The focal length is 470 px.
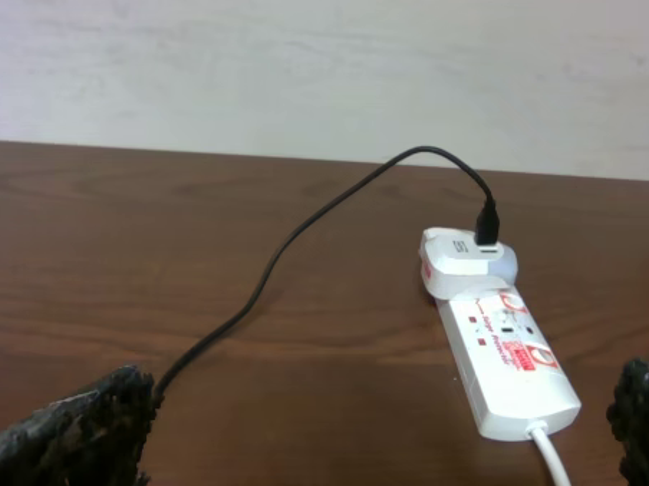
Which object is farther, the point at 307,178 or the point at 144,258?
the point at 307,178

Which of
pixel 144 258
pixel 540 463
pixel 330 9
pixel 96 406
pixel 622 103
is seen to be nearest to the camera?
pixel 96 406

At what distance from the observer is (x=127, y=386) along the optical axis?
0.09 meters

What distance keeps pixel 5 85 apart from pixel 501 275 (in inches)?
23.21

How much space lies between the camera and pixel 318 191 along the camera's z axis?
0.55 metres

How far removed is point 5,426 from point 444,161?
530mm

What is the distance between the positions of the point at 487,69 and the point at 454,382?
0.41 metres

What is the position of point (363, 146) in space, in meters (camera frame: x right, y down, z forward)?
(0.053, -0.127, 0.612)

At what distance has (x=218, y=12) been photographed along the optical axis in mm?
527

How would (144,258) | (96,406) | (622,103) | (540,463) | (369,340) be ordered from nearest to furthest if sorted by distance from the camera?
1. (96,406)
2. (540,463)
3. (369,340)
4. (144,258)
5. (622,103)

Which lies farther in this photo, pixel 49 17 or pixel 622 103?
pixel 622 103

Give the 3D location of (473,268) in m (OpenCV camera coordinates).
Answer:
(0.108, 0.019, 0.329)

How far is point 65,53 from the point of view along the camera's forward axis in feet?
1.81

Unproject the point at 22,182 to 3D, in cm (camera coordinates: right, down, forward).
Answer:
(-32.5, -6.6, 53.7)

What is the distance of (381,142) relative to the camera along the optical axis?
1.994 feet

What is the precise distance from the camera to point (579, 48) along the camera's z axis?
53.9 cm

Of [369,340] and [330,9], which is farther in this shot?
[330,9]

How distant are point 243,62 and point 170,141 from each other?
0.14 meters

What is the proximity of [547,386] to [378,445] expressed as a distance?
111 mm

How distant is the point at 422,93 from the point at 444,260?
315 millimetres

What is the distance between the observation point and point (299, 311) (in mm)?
368

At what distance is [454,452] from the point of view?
10.44 inches

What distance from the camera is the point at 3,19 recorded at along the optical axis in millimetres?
535
